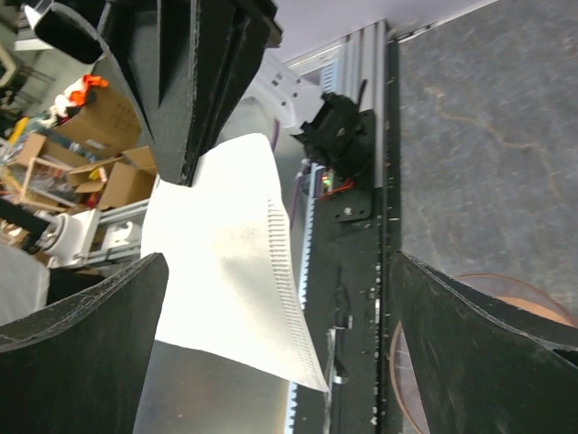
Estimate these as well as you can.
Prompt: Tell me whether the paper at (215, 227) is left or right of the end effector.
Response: left

